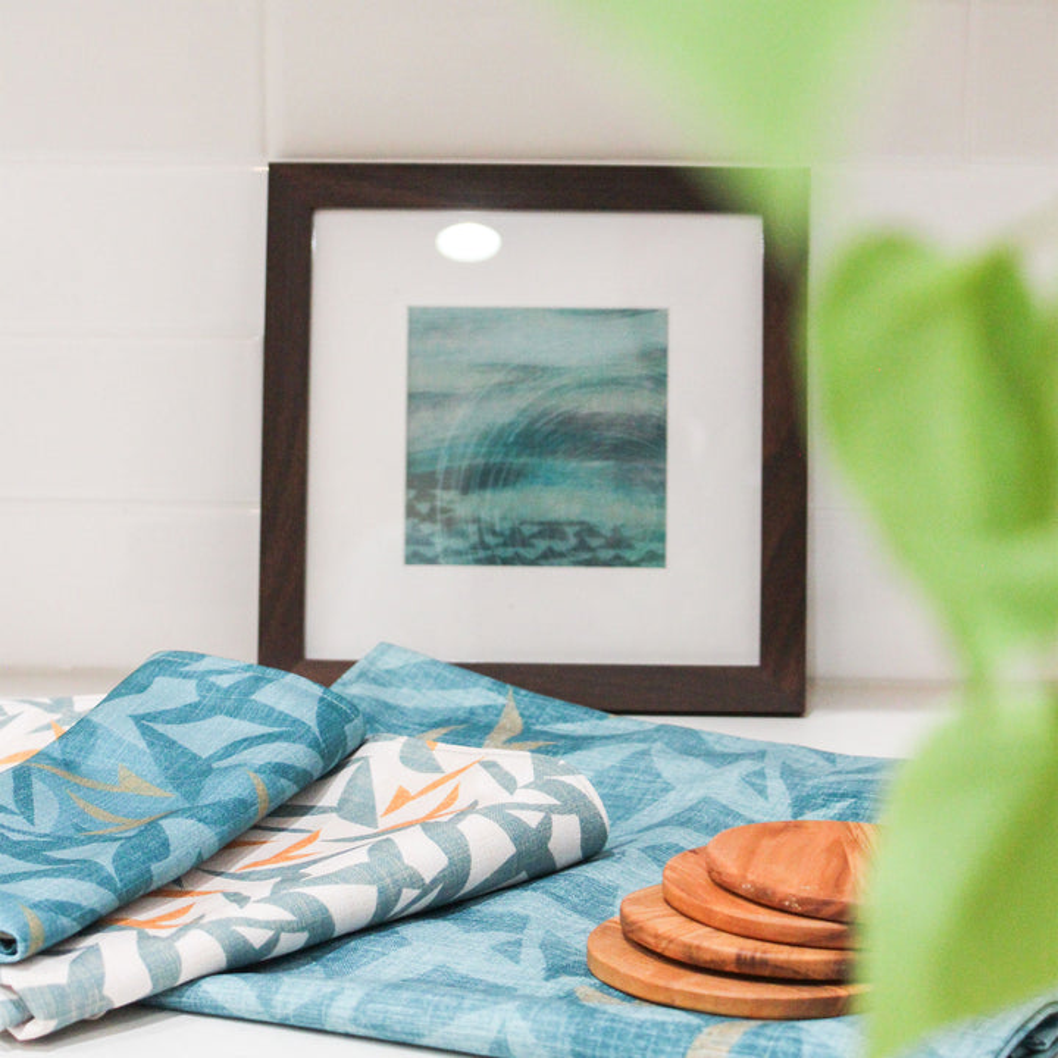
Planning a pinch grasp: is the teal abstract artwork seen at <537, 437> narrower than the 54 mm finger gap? nope
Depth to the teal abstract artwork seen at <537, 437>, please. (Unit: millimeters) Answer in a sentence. The teal abstract artwork seen at <537, 437> lies at roughly 898 mm from the camera.
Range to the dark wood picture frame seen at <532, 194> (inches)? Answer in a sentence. The dark wood picture frame seen at <532, 194> is at a depth of 35.5 in.
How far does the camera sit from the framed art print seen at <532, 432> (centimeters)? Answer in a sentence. The framed art print seen at <532, 432> sits 89.8 cm from the camera.
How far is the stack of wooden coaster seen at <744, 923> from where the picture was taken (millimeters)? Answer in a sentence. Seen from the camera, the stack of wooden coaster seen at <744, 923> lies at a depth of 544 mm.
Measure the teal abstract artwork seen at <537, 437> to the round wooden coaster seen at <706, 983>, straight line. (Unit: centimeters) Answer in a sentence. Taking depth into account, the teal abstract artwork seen at <537, 437> and the round wooden coaster seen at <706, 983> are 40.7 cm apart.
